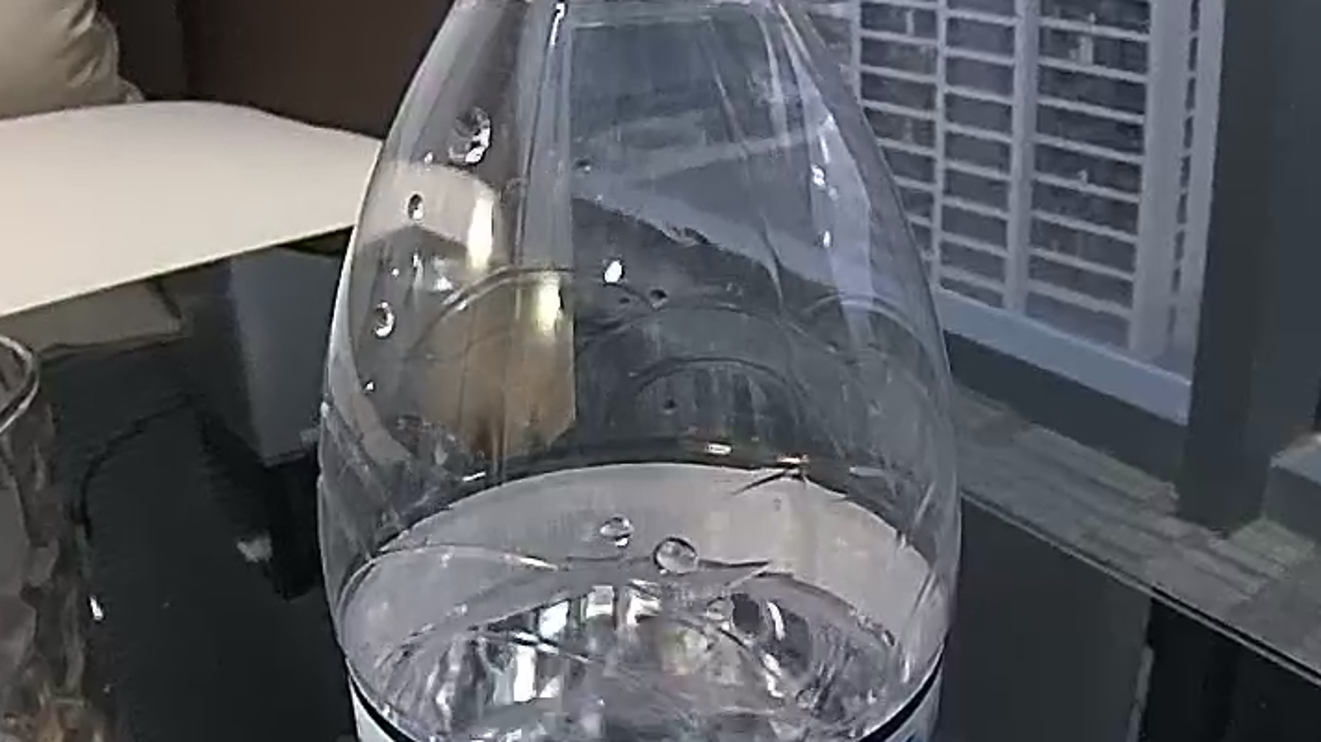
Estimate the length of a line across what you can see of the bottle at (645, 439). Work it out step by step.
True span ≈ 5.4 cm
Endpoints: (321, 449), (950, 431)
Span in the image = sqrt((950 - 321)^2 + (449 - 431)^2) = 629 px
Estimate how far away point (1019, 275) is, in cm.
138.3
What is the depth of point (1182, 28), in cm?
111.7
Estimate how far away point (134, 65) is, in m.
1.332
